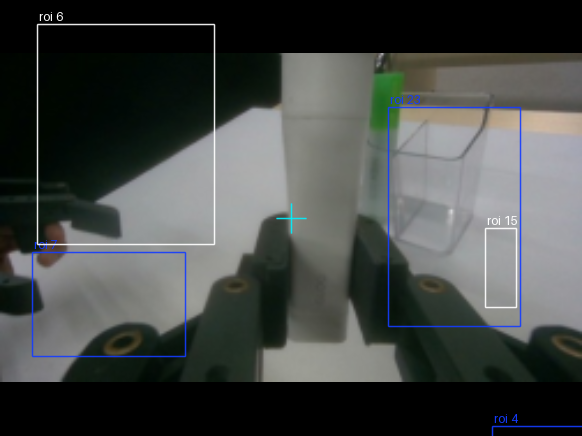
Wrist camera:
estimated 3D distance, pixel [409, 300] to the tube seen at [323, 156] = 4.0 centimetres
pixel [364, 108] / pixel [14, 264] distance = 48.6 centimetres
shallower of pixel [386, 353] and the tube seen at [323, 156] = the tube seen at [323, 156]
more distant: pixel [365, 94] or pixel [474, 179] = pixel [474, 179]
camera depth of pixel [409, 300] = 6.7 centimetres
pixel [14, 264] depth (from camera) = 37.6 centimetres
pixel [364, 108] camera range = 7.2 centimetres
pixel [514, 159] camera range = 29.7 centimetres
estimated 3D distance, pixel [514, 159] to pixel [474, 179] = 12.6 centimetres
